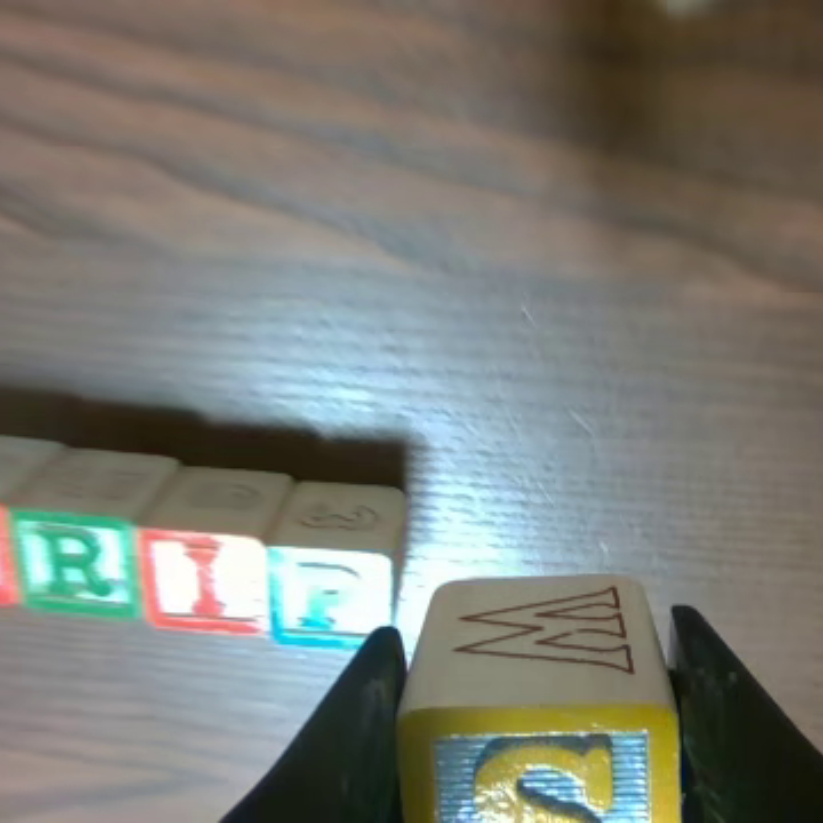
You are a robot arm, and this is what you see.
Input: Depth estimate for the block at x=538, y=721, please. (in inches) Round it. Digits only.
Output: 3
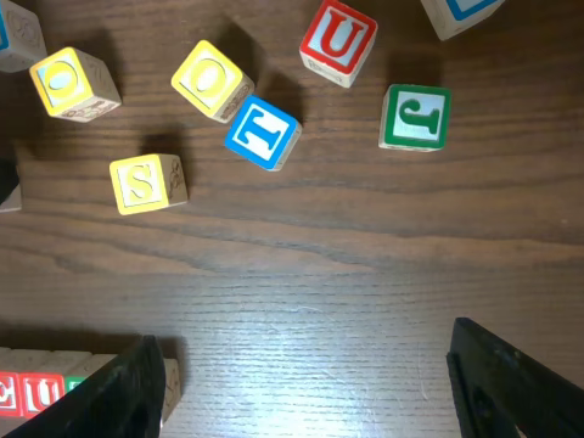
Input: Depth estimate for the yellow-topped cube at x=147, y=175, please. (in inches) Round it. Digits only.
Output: 8
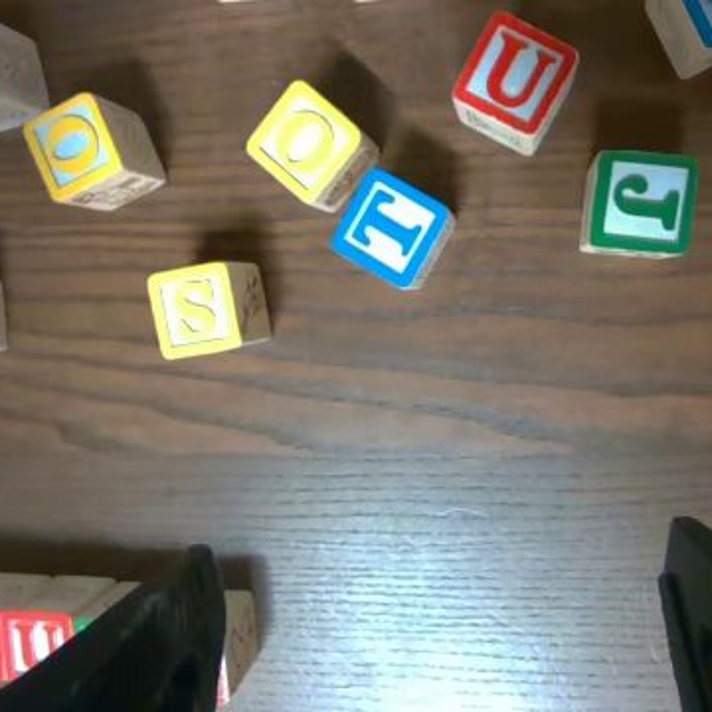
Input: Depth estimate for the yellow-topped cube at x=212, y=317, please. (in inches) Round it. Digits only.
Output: 9
